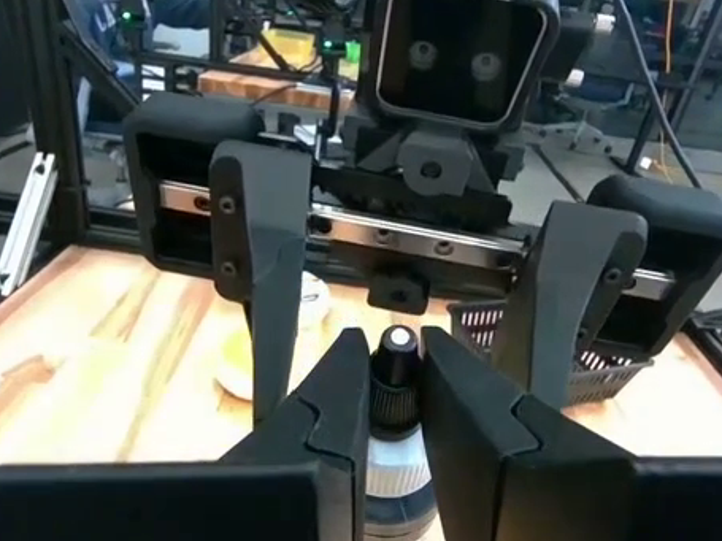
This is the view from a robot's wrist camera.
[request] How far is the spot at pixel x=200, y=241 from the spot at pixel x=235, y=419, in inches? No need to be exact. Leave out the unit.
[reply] 10
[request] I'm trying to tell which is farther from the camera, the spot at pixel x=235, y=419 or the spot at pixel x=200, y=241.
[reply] spot at pixel x=235, y=419
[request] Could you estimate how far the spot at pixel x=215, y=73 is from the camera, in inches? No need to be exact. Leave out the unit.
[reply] 61
